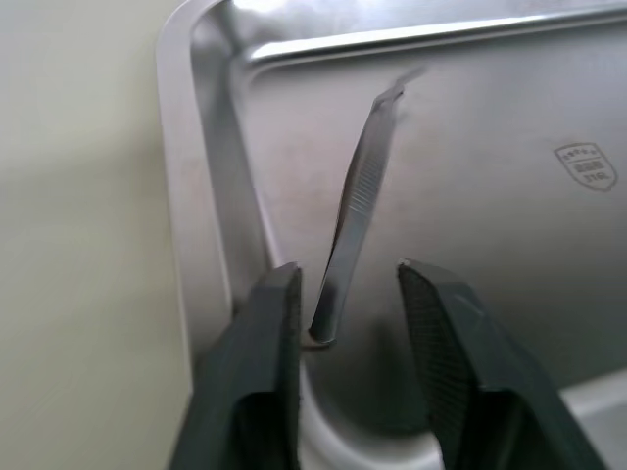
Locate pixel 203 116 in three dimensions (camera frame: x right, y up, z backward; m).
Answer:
(-0.036, 0.039, -0.125)

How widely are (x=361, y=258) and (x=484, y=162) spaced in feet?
0.21

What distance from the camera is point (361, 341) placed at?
102 mm

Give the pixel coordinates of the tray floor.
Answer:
(490,196)

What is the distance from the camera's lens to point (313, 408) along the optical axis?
0.09 metres

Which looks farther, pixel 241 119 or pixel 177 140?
pixel 241 119

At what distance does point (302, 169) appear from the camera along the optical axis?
0.447 ft

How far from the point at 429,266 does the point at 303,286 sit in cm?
4.0

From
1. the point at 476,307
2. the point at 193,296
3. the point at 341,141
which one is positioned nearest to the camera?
the point at 476,307

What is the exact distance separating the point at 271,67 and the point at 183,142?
0.07 m

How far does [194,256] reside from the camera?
99 mm

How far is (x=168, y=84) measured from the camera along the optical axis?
130 millimetres

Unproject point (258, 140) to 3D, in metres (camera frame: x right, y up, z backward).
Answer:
(-0.020, 0.035, -0.142)

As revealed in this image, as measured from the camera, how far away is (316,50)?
0.548 ft

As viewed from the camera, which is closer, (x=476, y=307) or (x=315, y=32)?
(x=476, y=307)

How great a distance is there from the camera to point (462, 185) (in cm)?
13.4

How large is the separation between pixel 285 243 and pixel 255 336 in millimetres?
59

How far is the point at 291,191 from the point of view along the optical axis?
132 millimetres
